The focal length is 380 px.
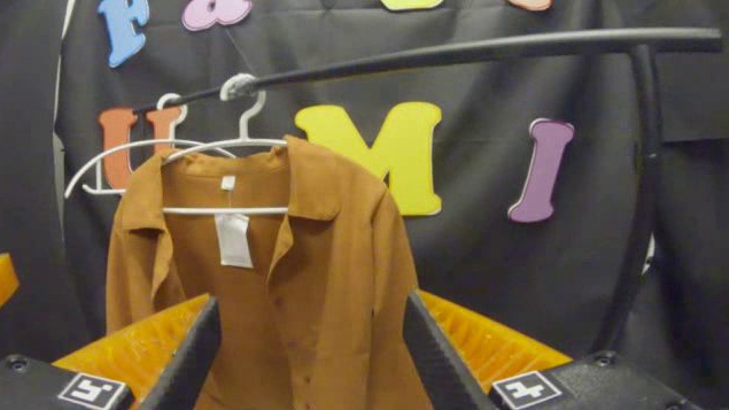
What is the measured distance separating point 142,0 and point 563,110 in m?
1.259

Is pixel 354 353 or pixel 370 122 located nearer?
pixel 354 353

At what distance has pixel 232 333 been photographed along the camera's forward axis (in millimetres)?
516

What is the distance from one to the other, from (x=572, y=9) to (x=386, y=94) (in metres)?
0.628

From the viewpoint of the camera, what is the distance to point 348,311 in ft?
1.478

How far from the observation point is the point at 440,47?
256 mm

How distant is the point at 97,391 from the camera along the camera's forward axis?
6.3cm

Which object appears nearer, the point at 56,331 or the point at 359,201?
the point at 359,201

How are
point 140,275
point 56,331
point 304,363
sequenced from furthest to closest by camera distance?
point 56,331 → point 304,363 → point 140,275

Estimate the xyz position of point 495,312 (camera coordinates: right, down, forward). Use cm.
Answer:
(35.8, 33.6, 91.7)

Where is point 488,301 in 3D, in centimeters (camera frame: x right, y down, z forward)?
(33.1, 29.3, 90.9)

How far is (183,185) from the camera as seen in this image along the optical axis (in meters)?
0.443

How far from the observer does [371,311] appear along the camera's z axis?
1.496ft

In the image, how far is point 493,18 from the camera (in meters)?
0.797

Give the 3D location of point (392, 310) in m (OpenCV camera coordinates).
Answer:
(0.040, 0.159, 0.471)

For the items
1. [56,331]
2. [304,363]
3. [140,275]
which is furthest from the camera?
[56,331]

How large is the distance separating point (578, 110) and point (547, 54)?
741 mm

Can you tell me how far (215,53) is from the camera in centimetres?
81.4

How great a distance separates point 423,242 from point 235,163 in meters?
0.530

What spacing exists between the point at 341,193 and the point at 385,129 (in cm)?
43.1

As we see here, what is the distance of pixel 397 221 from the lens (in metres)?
0.463

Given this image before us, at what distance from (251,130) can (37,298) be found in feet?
2.976

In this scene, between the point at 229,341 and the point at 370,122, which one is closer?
the point at 229,341
